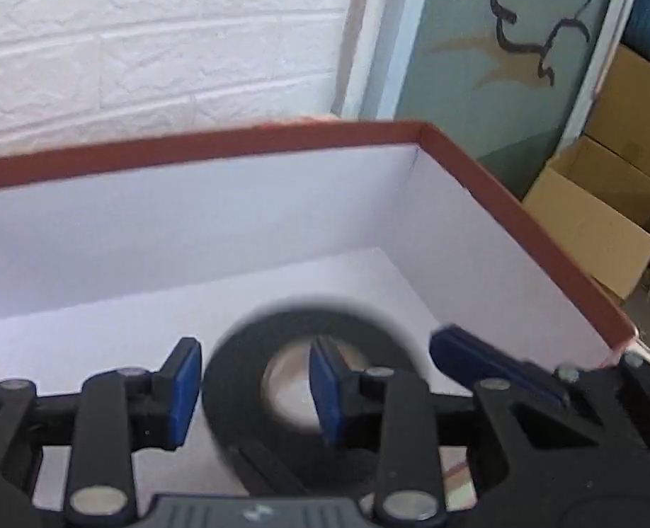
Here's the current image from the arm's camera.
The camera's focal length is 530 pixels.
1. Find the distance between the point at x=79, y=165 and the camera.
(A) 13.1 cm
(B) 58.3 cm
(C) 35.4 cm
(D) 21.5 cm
D
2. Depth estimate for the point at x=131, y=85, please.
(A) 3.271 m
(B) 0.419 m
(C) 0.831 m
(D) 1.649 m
B
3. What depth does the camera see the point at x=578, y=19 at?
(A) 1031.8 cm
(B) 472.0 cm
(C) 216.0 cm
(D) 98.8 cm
D
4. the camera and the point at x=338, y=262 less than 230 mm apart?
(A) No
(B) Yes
A
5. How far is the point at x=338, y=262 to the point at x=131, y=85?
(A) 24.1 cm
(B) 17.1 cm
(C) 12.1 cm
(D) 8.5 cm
A
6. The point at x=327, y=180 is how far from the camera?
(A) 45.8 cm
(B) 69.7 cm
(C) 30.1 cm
C
